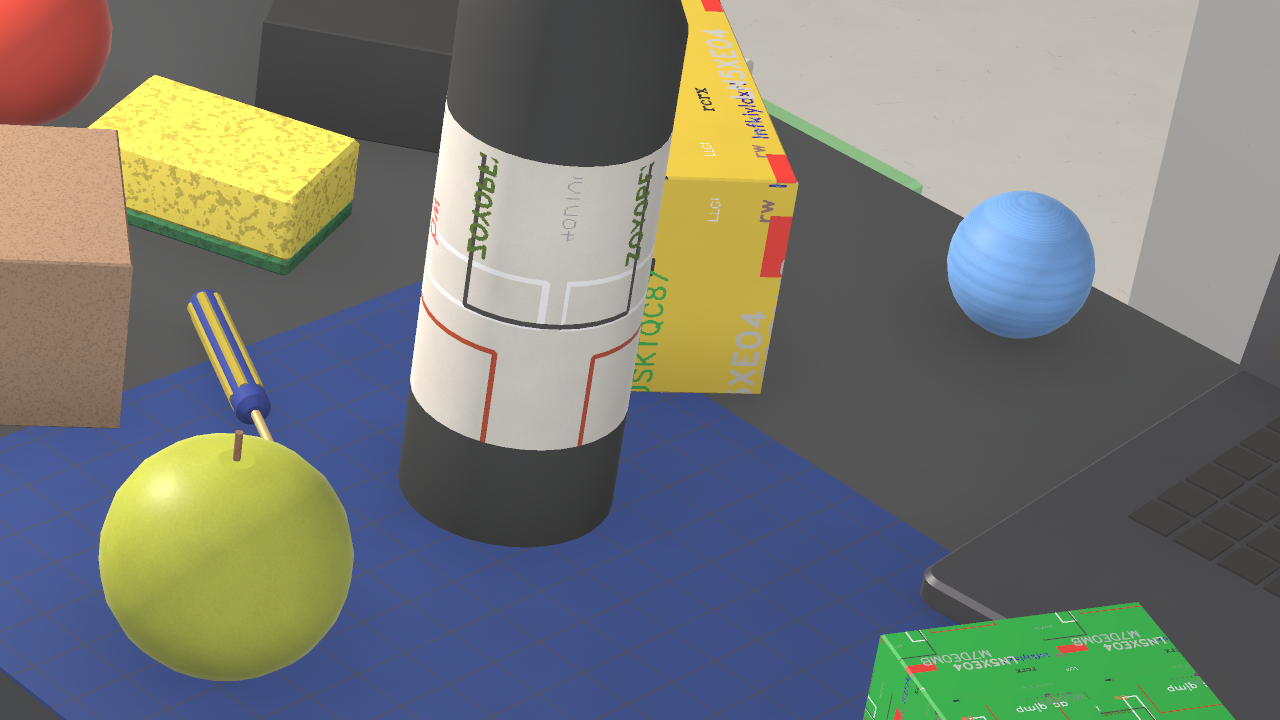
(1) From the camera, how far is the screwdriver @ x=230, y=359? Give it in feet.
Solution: 5 feet.
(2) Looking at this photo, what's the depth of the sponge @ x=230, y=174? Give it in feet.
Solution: 5 feet.
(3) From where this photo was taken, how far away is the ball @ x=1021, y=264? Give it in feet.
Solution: 5 feet.
